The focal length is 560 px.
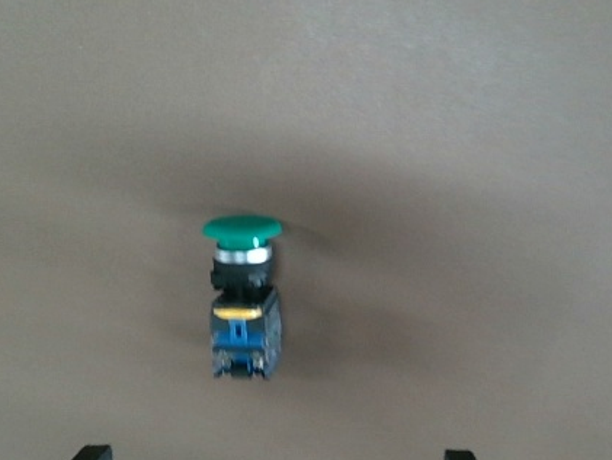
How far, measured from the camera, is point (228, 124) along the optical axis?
290 millimetres

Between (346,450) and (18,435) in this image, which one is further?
(18,435)

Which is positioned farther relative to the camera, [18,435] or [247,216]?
[18,435]

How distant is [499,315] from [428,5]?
0.524 ft

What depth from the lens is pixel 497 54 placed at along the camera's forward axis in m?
0.270

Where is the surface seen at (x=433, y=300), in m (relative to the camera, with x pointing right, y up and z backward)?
(0.068, -0.038, -0.296)

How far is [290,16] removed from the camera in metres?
0.277

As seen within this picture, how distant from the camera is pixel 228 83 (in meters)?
0.286

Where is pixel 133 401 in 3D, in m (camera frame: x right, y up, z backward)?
(-0.101, -0.100, -0.327)

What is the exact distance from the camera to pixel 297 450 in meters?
0.322

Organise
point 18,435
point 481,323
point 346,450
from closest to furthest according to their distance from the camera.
point 481,323
point 346,450
point 18,435

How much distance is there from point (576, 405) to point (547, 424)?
0.019 meters

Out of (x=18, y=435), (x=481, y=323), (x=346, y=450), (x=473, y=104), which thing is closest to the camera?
(x=473, y=104)

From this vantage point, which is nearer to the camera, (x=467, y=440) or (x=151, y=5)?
(x=151, y=5)

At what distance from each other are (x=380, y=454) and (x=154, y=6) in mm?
268

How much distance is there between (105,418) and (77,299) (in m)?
0.075

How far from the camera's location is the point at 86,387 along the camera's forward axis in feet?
1.078

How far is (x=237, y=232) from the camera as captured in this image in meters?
0.271

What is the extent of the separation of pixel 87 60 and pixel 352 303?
0.606ft

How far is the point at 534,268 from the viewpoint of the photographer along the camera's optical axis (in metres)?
0.287

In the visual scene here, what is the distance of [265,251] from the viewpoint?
0.276 meters

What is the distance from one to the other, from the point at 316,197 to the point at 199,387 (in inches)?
5.10

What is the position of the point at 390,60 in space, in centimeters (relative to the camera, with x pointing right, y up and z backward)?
(4.1, 8.2, -27.6)
